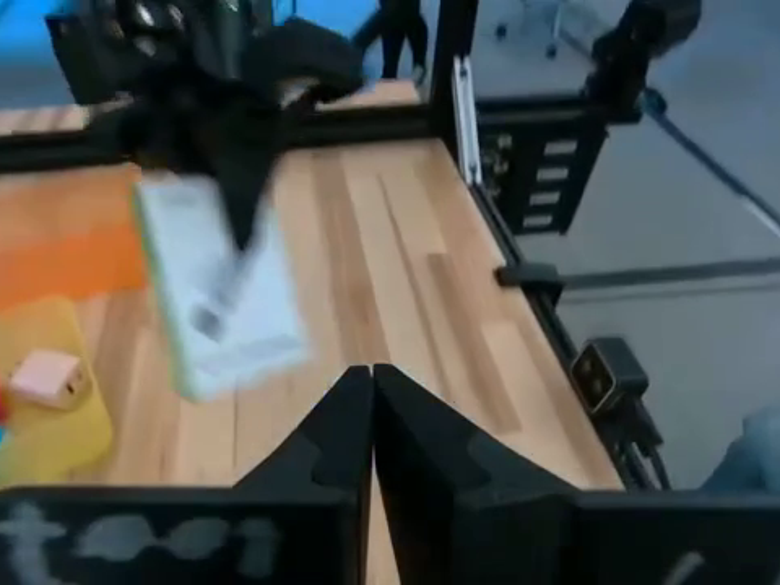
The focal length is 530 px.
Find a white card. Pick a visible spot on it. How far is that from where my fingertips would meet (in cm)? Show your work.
Where the fingertips would meet: at (375, 389), depth ≈ 11.0 cm
White card: at (255, 343), depth ≈ 31.3 cm
Ahead = object depth − fingertip depth = 31.3 − 11.0 = 20.3 cm
Right of the fingertips ≈ -5.2 cm
Down from the fingertips ≈ 0.8 cm
Straight-line distance = √(ahead² + right² + down²) = √(20.3² + (-5.2)² + 0.8²) = 21.0 cm
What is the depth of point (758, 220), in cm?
215.8
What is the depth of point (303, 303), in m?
0.519
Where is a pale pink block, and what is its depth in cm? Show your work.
Location: (47, 381)
Opposite edges: (19, 367), (80, 388)
Span in the image = √((80 − 19)² + (388 − 367)²) = 65 px
True span ≈ 5.2 cm
Depth = focal length × true span ÷ span in the image = 530 × 5.2 ÷ 65 = 42.4 cm
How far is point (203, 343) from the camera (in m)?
0.294
